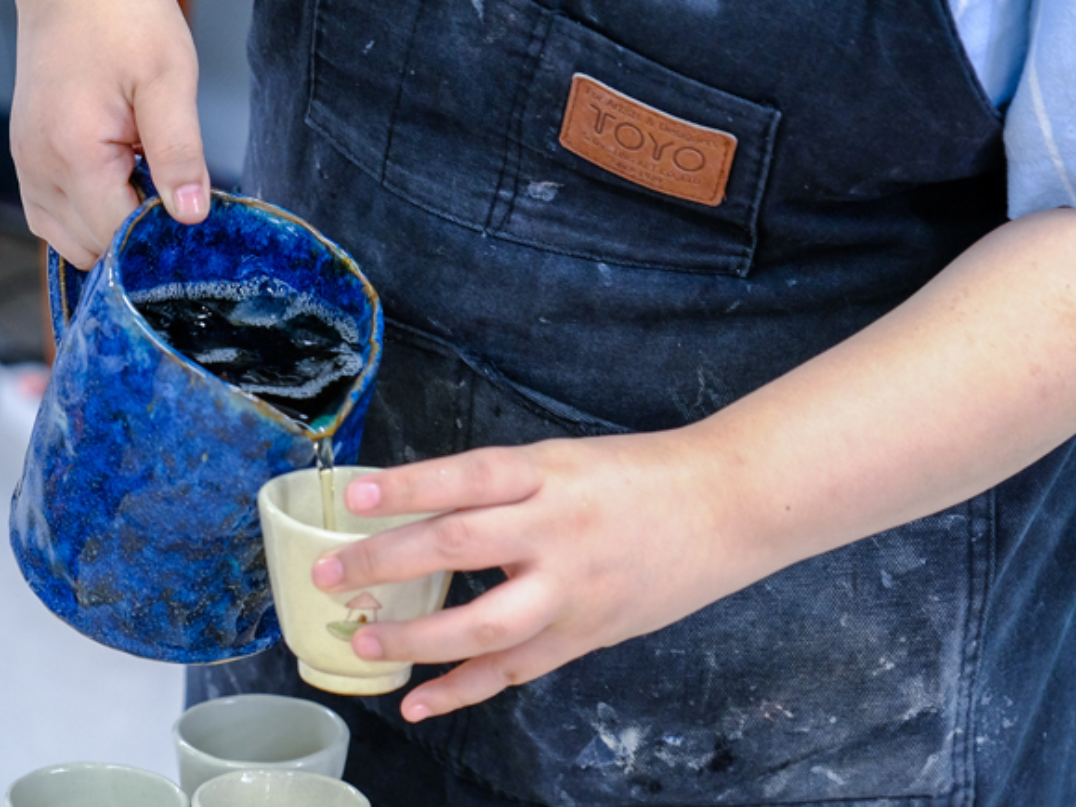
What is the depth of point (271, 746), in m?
1.821
